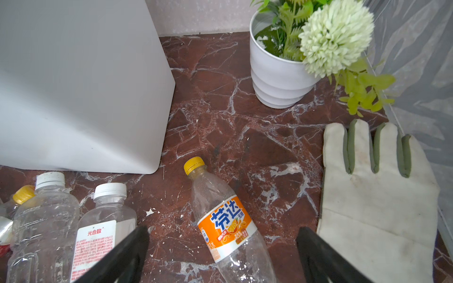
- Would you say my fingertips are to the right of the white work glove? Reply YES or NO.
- NO
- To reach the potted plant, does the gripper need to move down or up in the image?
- up
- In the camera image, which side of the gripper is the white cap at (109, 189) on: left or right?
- left
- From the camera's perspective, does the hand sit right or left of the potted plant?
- left
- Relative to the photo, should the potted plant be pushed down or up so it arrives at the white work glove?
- down
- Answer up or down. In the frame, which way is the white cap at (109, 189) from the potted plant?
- down
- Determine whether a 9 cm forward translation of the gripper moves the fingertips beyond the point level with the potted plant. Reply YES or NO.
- NO
